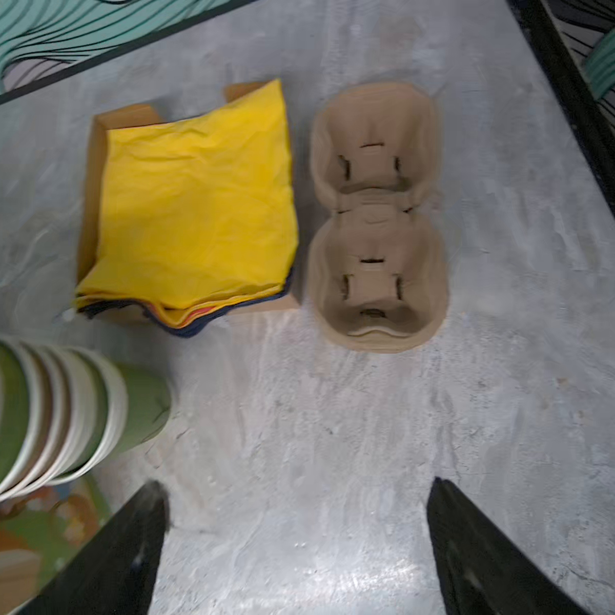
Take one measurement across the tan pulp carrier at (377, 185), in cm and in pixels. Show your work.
True size ≈ 22.8 cm
Opposite edges: (377, 82), (377, 352)
Size in pixels = 352 - 82 = 270 px
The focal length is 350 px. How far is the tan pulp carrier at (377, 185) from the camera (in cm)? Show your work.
Distance = focal length × true size / size in pixels = 350 × 22.8 / 270 = 29.6 cm
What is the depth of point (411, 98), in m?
0.309
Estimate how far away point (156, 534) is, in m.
0.091
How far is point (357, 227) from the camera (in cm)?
30.4
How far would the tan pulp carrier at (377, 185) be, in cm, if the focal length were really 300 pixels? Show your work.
Distance = focal length × true size / size in pixels = 300 × 22.8 / 270 = 25.3 cm
